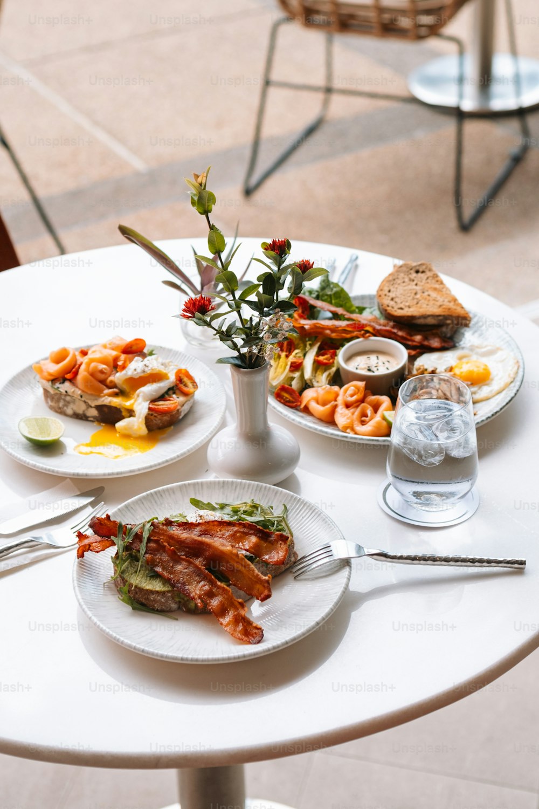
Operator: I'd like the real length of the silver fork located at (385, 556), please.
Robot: 0.19 m
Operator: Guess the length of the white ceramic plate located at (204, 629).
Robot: 0.22 m
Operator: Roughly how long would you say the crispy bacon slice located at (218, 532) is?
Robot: 0.17 m
